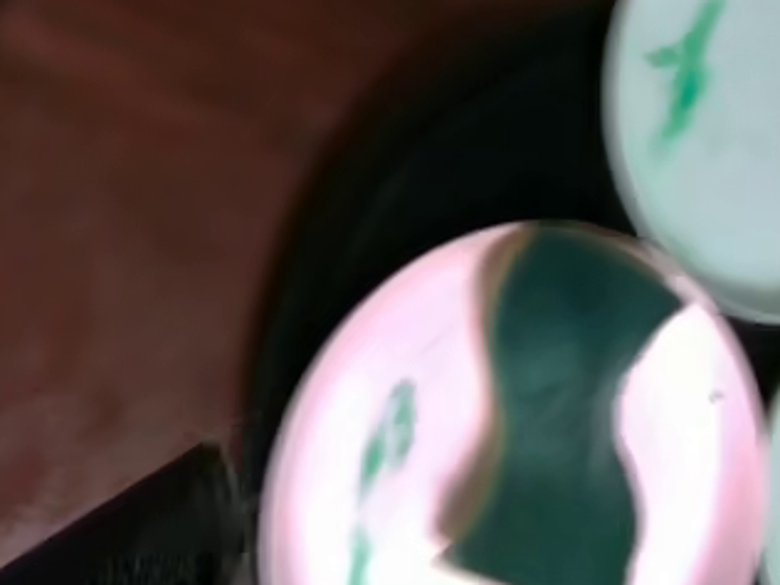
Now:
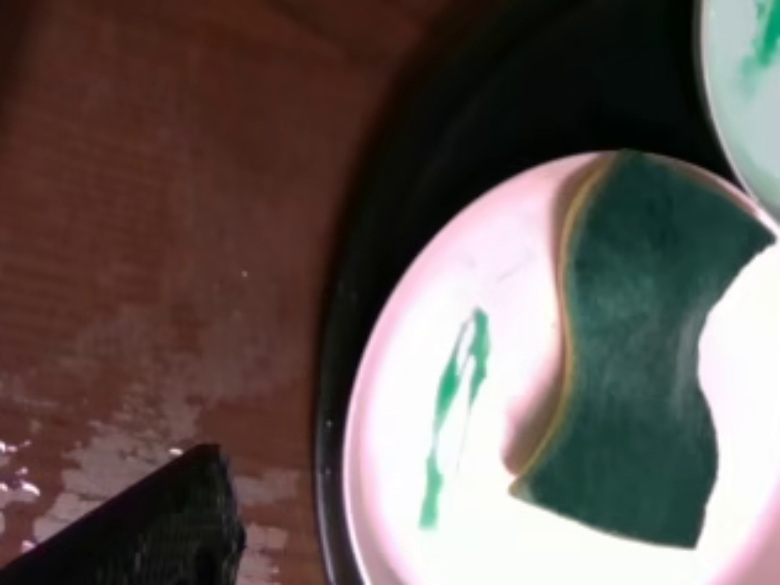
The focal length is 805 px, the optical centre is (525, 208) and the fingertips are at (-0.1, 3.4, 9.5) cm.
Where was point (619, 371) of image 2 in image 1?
[540, 437]
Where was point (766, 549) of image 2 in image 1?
out of view
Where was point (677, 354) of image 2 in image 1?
[595, 419]
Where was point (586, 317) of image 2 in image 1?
[510, 383]
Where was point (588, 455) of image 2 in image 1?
[511, 523]
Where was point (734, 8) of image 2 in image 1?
[642, 85]
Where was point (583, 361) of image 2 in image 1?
[508, 427]
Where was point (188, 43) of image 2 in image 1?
[109, 127]
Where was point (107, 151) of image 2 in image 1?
[25, 239]
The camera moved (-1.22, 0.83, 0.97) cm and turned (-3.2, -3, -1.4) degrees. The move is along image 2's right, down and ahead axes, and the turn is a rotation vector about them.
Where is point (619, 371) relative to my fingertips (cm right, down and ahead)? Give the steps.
In image 1: (540, 437)
Lens distortion: small
Corrected for the turn = (540, 437) rotated by (3.2, 3, 1.4) degrees = (577, 390)
Parallax in x = 577 - 619 = -42 px
Pixels from centre = 577 - 525 = 52 px
Depth = (focal length × move right - pixels from centre × move ahead) / parallax = (805 × (-1.22) - 52 × 0.97) / (-42) = (-982.1 - 50.44) / (-42) = -1032.54 / (-42) = 24.6 cm
Right of the camera = (x - centre x) × depth / focal length = (619 - 525) × 24.6 / 805 = 2.9 cm
Down from the camera = (y - centre y) × depth / focal length = (371 - 208) × 24.6 / 805 = 5.0 cm
Offset = (right, down, depth) - fingertips = (2.9, 5.0, 24.6) - (-0.1, 3.4, 9.5) = (3.0, 1.6, 15.1) cm
Is that point where the fingertips would close? no
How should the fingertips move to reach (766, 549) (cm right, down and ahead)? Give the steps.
In image 1: out of view, so can't triangulate
Depth ≈ 29.4 cm
Right of the camera = (x - centre x) × depth / focal length = (766 - 525) × 29.4 / 805 = 8.8 cm
Down from the camera = (y - centre y) × depth / focal length = (549 - 208) × 29.4 / 805 = 12.5 cm
Offset = (right, down, depth) - fingertips = (8.8, 12.5, 29.4) - (-0.1, 3.4, 9.5) = (8.9, 9.1, 19.9) cm
Is that point where the fingertips would close? no
